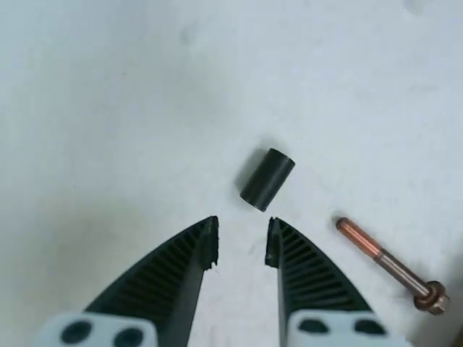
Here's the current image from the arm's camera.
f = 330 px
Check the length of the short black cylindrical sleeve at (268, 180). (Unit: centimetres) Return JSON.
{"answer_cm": 3.4}
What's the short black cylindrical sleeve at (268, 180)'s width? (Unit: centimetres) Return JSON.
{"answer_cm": 1.8}
